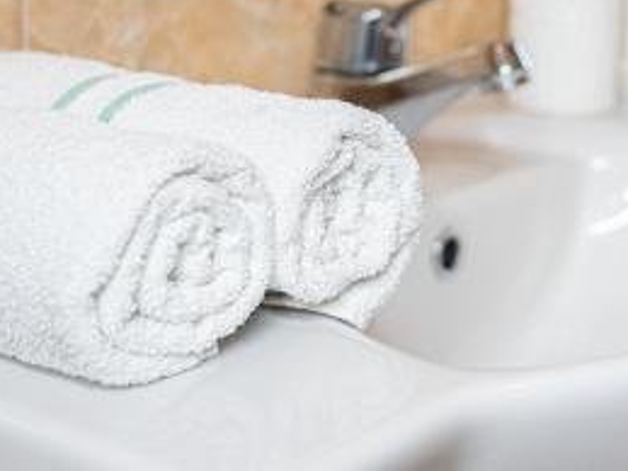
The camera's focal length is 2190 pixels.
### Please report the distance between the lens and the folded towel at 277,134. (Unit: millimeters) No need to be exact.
~975mm

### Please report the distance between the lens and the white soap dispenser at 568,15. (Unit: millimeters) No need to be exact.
~1429mm

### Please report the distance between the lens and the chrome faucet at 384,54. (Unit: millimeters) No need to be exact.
~1305mm

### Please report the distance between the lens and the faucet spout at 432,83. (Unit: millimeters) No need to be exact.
~1271mm

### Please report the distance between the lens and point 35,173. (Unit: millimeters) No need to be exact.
~927mm

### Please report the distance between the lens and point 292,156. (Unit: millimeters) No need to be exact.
~969mm

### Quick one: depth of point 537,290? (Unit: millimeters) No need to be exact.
~1320mm

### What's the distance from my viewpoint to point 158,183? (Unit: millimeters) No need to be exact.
~914mm

